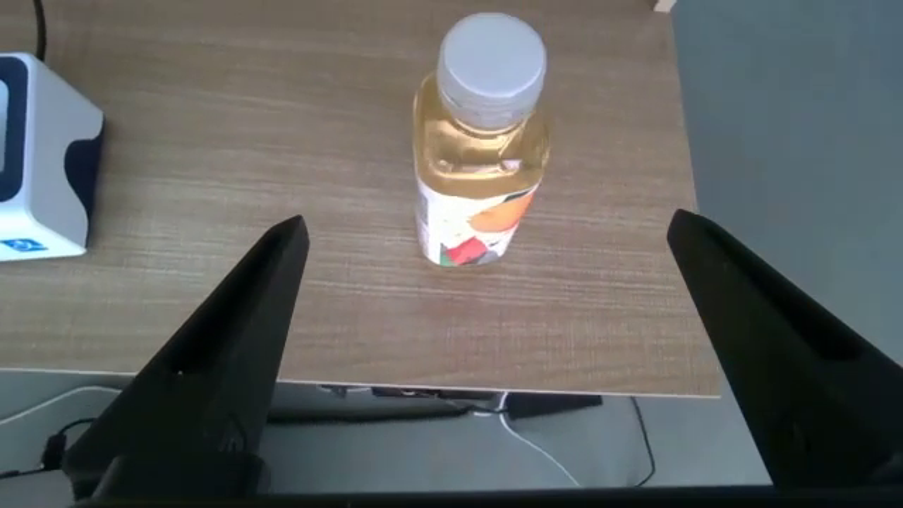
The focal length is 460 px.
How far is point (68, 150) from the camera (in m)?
0.293
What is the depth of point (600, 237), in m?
0.343
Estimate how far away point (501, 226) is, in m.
0.250
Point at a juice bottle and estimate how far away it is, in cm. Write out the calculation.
Pixel: (480, 168)
Endpoints: (414, 139), (548, 139)
Size in pixels = 548 - 414 = 134 px
Actual size ≈ 5.9 cm
Distance from the camera = focal length · actual size / size in pixels = 460 · 5.9 / 134 = 20.3 cm
